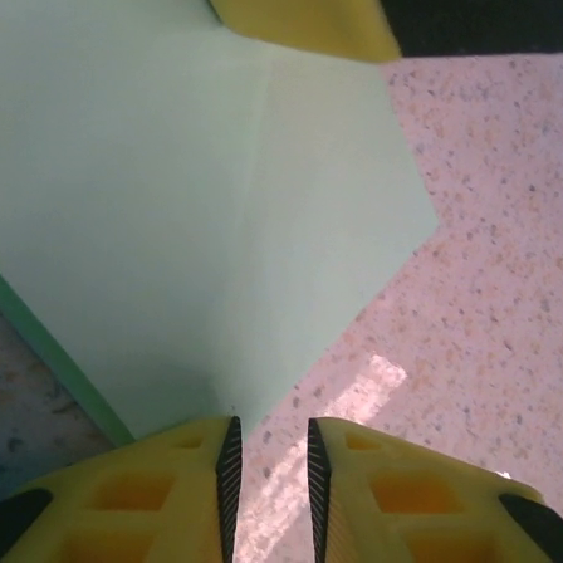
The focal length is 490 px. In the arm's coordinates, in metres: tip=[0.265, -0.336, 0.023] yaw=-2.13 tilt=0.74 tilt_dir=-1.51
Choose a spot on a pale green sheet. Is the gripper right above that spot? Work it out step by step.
Pale green sheet: at (194, 195)
Where the gripper would land: (241, 421)
Gap right in the picture: about -0.012 m
Gap up in the picture: about 0.047 m
Picture right, in the arm's axes = (cos(yaw), sin(yaw)) = (cos(-2.13), sin(-2.13)) = (-0.531, -0.848)
Picture up, in the arm's axes = (-sin(yaw), cos(yaw)) = (0.848, -0.531)
Move = gap right * picture right + gap up * picture up = -0.012 * (-0.531, -0.848) + 0.047 * (0.848, -0.531) = (0.046, -0.015) m
New position = tip + move = (0.265, -0.336) + (0.046, -0.015) = (0.311, -0.351) m
Distance to move = sqrt(0.046^2 + (-0.015)^2) = 0.048 m
Lined up (within 0.02 m)? 0.048 >= 0.02, so no
